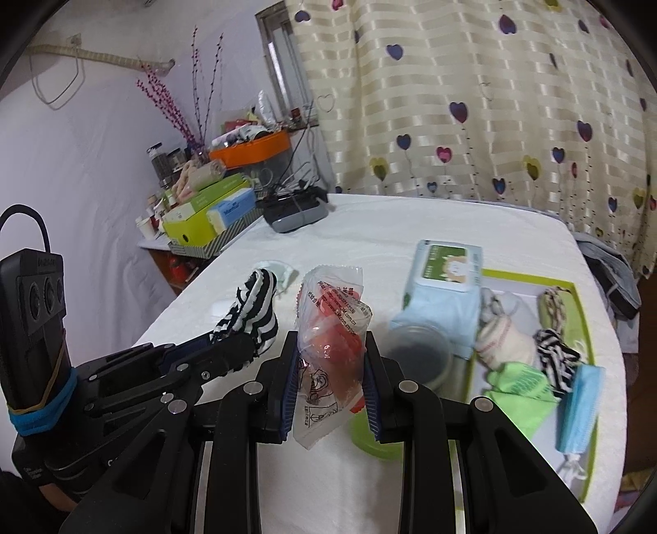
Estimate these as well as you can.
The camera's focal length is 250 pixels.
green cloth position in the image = column 521, row 382
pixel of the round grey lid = column 419, row 353
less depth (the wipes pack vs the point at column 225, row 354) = point at column 225, row 354
